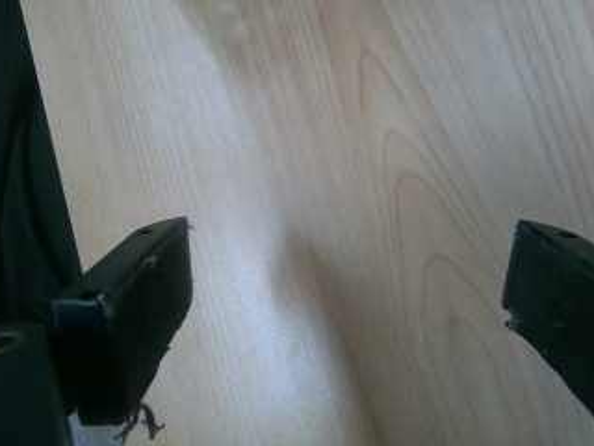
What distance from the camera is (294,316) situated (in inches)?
5.53

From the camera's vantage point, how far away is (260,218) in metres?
0.145

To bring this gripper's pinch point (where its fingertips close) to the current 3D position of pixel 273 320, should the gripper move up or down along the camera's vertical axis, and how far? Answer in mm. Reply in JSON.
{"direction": "down", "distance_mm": 28}

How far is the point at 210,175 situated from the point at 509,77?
10.9 cm

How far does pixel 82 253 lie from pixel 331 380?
104 mm

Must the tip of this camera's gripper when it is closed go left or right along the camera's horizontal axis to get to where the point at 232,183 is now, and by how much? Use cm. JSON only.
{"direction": "left", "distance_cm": 3.5}

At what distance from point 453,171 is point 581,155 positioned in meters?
0.041

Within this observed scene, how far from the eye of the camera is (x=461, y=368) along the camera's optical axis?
0.130 meters

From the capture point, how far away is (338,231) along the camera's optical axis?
5.51 inches

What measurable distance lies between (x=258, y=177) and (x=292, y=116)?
25 mm

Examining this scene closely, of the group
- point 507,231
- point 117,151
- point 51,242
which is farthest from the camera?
point 51,242

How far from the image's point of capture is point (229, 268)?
0.478 ft

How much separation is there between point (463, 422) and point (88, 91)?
0.182 m

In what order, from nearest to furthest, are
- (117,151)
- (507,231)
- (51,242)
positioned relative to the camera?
(507,231) → (117,151) → (51,242)

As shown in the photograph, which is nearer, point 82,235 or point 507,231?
point 507,231

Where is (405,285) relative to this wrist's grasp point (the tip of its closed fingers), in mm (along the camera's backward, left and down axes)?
(-23, -25, 15)

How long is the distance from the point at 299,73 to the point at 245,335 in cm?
9.6

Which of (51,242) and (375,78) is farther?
(51,242)

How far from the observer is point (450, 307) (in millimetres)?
132

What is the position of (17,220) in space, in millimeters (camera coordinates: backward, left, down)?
(-215, 147, -1)

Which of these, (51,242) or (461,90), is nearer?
(461,90)

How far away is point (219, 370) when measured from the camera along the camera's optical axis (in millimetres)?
144

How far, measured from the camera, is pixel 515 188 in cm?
13.1

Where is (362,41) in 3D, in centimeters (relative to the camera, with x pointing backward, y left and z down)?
(-14.3, -2.4, -6.4)

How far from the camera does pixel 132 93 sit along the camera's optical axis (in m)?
0.157

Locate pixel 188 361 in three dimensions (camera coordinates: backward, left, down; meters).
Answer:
(-0.146, 0.039, 0.050)

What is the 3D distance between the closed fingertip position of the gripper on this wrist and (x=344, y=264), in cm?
2.8
